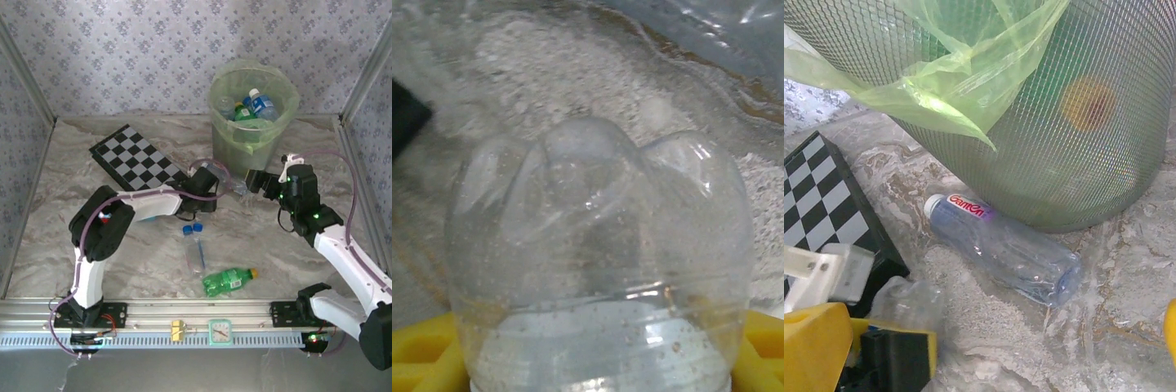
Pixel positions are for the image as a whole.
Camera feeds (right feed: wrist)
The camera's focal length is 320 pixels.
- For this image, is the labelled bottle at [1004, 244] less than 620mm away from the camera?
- yes
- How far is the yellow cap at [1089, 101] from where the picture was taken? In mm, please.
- About 174mm from the camera.
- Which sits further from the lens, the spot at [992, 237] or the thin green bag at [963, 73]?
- Probably the spot at [992, 237].
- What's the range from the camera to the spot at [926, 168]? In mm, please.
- Roughly 459mm.
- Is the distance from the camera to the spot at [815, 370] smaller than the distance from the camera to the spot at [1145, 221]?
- yes
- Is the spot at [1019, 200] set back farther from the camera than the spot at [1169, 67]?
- yes
